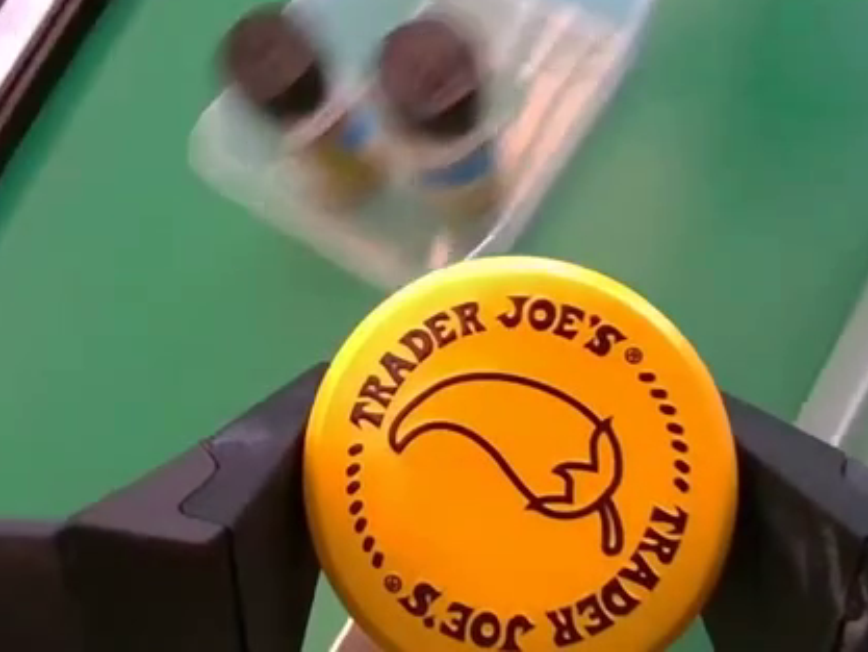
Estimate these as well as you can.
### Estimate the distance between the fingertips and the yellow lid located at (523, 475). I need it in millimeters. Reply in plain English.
Measured from the fingertips, the yellow lid located at (523, 475) is 37 millimeters away.

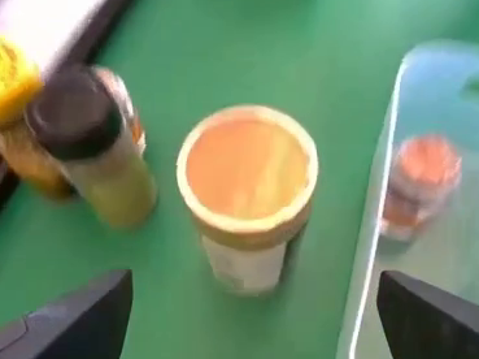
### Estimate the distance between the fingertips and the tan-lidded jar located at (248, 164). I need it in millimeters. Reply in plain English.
Measured from the fingertips, the tan-lidded jar located at (248, 164) is 90 millimeters away.

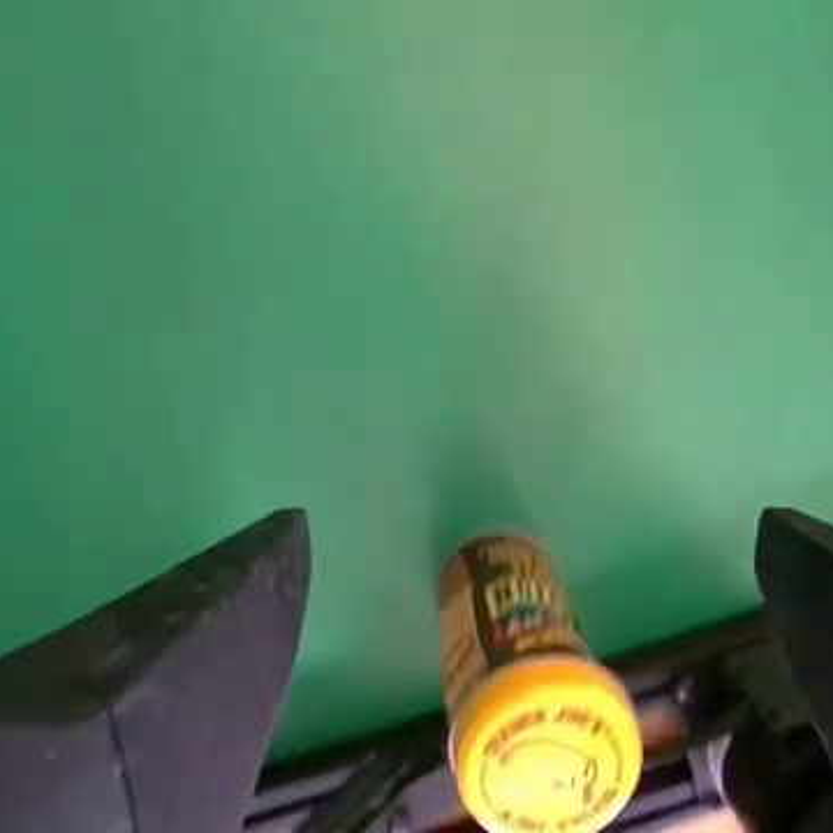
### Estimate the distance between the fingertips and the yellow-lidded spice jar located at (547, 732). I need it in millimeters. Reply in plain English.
Measured from the fingertips, the yellow-lidded spice jar located at (547, 732) is 105 millimeters away.

